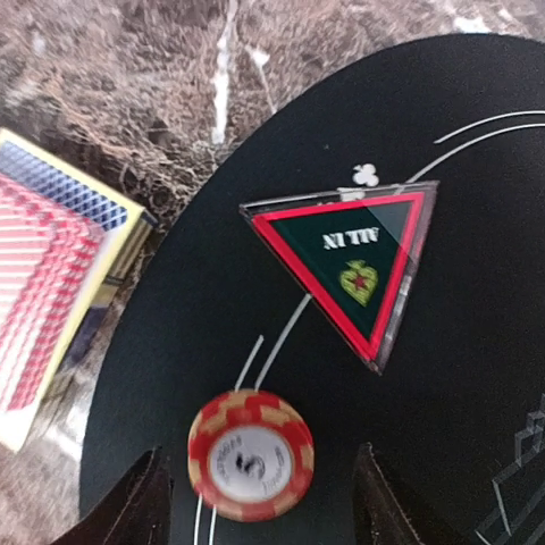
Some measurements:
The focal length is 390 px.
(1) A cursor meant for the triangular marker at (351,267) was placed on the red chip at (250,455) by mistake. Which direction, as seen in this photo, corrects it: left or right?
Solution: right
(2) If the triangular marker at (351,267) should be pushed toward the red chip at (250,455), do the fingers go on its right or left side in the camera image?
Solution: right
